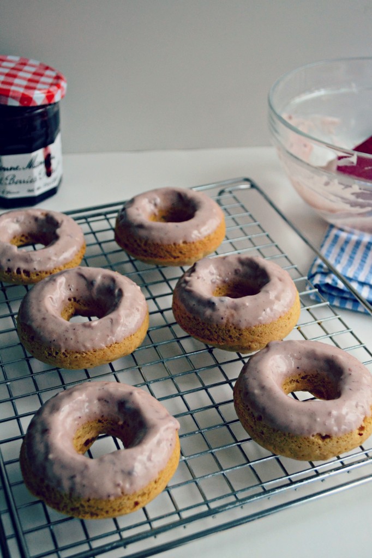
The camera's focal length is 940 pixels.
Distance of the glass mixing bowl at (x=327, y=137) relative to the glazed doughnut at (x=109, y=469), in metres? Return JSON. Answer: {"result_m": 0.373}
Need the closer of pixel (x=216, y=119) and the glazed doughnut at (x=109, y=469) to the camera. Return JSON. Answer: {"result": "glazed doughnut at (x=109, y=469)"}
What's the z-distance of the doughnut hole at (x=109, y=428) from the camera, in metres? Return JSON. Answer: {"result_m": 0.490}
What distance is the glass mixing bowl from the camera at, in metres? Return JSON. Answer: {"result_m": 0.729}
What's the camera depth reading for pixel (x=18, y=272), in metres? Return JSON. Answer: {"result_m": 0.573}
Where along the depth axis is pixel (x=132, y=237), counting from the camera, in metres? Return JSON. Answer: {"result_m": 0.605}
